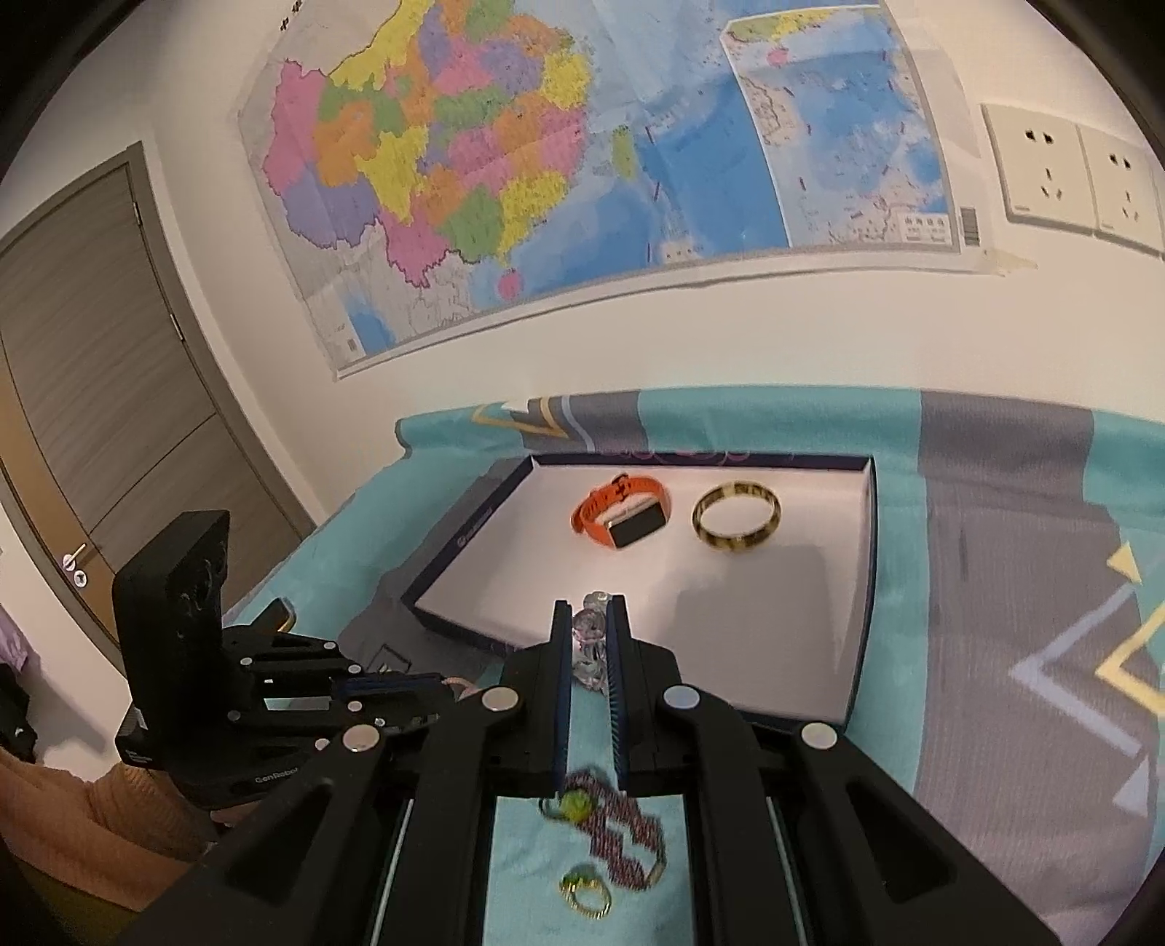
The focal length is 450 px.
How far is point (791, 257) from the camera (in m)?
0.271
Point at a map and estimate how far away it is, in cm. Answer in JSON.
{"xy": [459, 165], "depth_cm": 34.1}
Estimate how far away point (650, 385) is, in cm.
41.4
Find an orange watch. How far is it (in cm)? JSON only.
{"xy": [645, 517], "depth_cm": 30.9}
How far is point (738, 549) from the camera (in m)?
0.274
